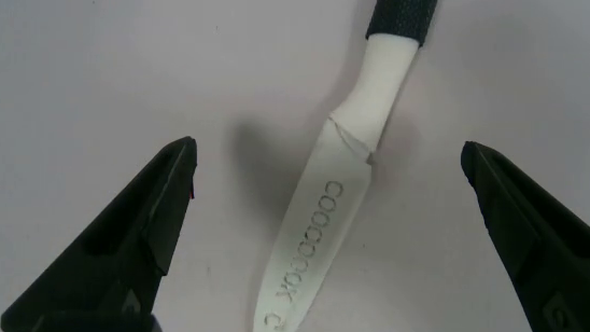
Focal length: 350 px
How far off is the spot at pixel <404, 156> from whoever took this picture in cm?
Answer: approximately 18.8cm
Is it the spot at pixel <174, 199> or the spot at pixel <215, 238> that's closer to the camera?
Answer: the spot at pixel <174, 199>
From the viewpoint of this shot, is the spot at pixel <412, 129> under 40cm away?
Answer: yes
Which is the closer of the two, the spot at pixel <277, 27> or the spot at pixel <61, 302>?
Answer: the spot at pixel <61, 302>
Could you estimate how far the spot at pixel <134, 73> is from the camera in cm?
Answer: approximately 19.2cm
